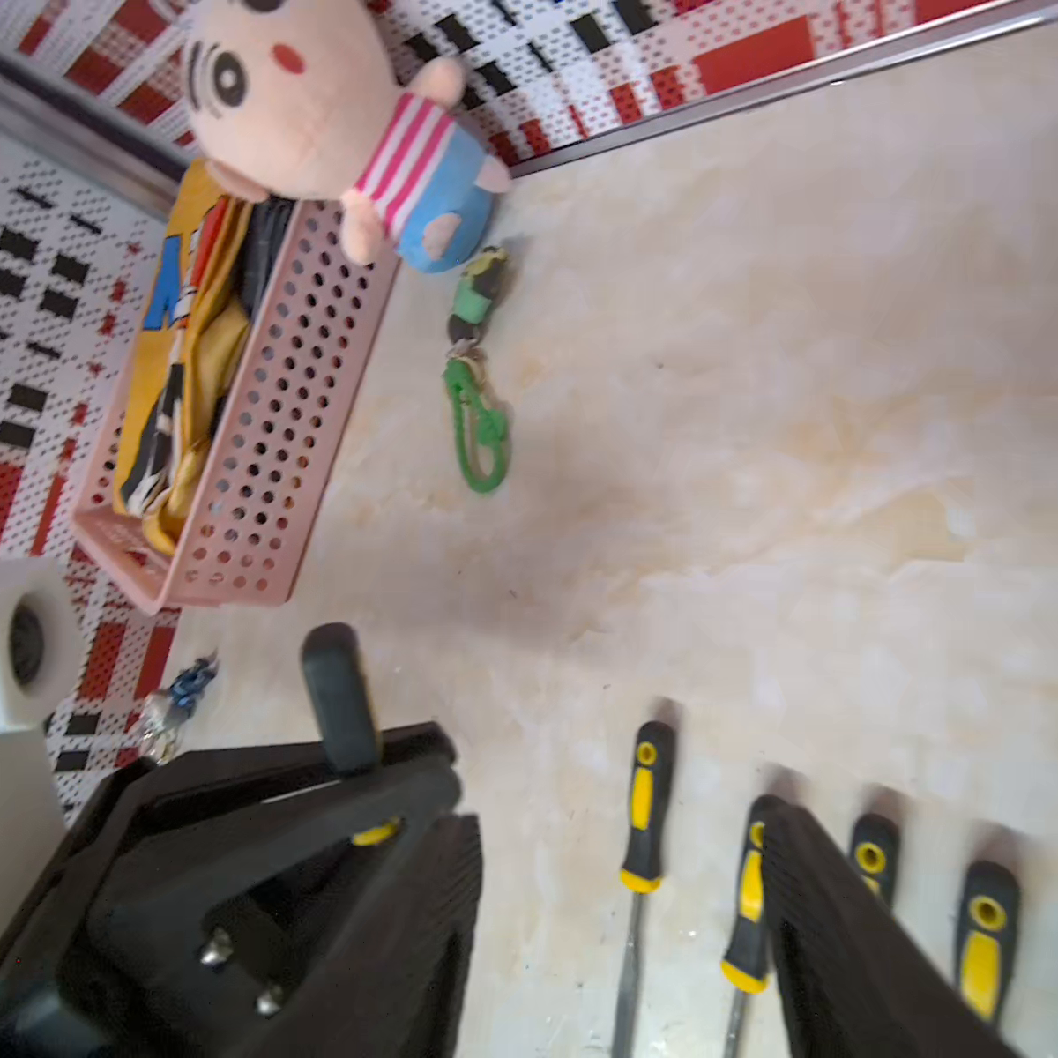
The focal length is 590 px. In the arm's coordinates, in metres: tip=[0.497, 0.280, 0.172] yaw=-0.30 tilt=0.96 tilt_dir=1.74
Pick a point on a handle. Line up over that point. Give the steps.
Handle: pixel (657, 740)
Spot straight below the gripper: (844, 802)
Offset right in the image: about -0.068 m
Offset up in the image: about 0.021 m
Image right, in the arm's axes = (cos(yaw), sin(yaw)) = (cos(-0.30), sin(-0.30)) = (0.955, -0.296)
Image up, in the arm's axes = (-sin(yaw), cos(yaw)) = (0.296, 0.955)
Move = offset right * image right + offset up * image up = -0.068 * (0.955, -0.296) + 0.021 * (0.296, 0.955) = (-0.059, 0.040) m
New position = tip + move = (0.497, 0.280) + (-0.059, 0.040) = (0.438, 0.320) m
Length of the move = sqrt((-0.059)^2 + 0.040^2) = 0.071 m
Already lined up (within 0.02 m)? 0.071 >= 0.02, so no
